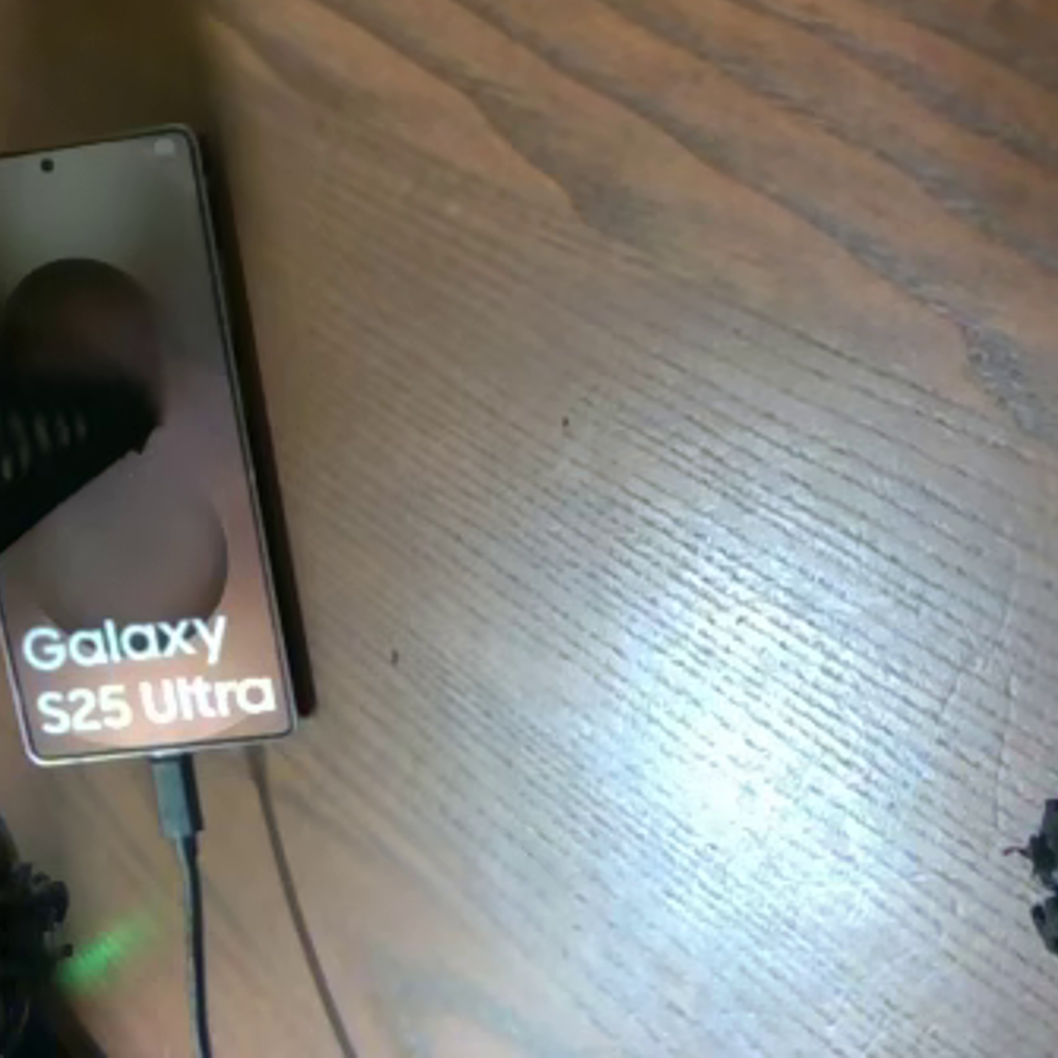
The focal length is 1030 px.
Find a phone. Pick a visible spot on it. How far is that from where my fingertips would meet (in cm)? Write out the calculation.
Where the fingertips would meet: at (500, 861), depth ~ 9.5 cm
Phone: at (64, 238), depth ~ 25.3 cm
Ahead = object depth - fingertip depth = 25.3 - 9.5 = 15.8 cm
Right of the fingertips ~ -10.8 cm
Down from the fingertips ~ -9.6 cm
Distance = sqrt(ahead**2 + right**2 + down**2) = sqrt(15.8**2 + (-10.8)**2 + (-9.6)**2) = 21.4 cm
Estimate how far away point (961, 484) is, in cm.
17.7
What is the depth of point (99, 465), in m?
0.252
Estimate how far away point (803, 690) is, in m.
0.202
